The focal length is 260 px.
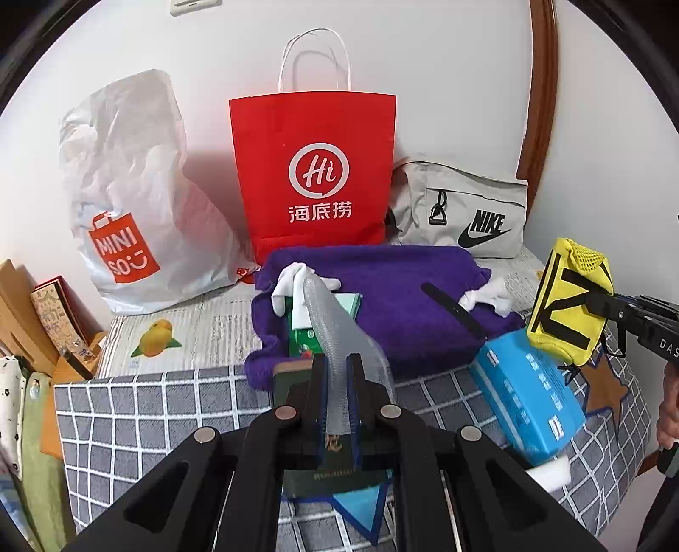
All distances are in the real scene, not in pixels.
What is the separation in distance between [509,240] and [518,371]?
0.34m

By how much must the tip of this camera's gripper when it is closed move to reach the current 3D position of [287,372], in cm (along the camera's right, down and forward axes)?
(-4.2, 3.3, 9.0)

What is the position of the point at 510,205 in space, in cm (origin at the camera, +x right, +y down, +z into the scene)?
(36.4, -18.6, 42.9)

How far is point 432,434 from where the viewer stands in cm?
7.3

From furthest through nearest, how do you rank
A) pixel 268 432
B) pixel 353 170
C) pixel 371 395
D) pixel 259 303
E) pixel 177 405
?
pixel 353 170, pixel 259 303, pixel 177 405, pixel 371 395, pixel 268 432

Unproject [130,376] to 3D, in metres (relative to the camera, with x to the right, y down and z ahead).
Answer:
(-0.251, 0.099, 0.235)

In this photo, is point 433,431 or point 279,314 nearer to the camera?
point 433,431

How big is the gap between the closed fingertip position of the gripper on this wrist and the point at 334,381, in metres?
0.01

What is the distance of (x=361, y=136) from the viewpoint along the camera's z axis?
31.3cm

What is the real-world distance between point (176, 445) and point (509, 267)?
630 millimetres

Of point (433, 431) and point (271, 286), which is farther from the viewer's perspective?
point (271, 286)

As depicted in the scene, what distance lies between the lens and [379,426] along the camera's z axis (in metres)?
0.08

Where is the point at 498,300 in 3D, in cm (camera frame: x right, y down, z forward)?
(22.7, 0.7, 31.3)

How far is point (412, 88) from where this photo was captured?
14.84 inches

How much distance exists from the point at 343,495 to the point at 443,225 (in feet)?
1.39

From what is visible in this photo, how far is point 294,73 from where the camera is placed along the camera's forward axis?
320 mm

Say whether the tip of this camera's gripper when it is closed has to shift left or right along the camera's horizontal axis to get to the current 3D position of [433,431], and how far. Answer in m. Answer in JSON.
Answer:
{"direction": "right", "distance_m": 0.033}

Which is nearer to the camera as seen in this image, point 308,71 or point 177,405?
point 177,405

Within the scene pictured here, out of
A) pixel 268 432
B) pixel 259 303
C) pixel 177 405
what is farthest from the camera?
pixel 259 303

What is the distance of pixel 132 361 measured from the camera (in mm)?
273

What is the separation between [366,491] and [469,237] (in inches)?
16.96

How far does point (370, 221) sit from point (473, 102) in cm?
40.8

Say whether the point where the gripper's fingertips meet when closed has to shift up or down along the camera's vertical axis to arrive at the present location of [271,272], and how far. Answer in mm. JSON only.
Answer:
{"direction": "up", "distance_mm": 66}

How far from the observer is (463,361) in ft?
0.94

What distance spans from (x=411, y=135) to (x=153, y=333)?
58.7cm

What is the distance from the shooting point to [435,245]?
0.43 metres

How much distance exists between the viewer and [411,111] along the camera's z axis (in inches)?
16.19
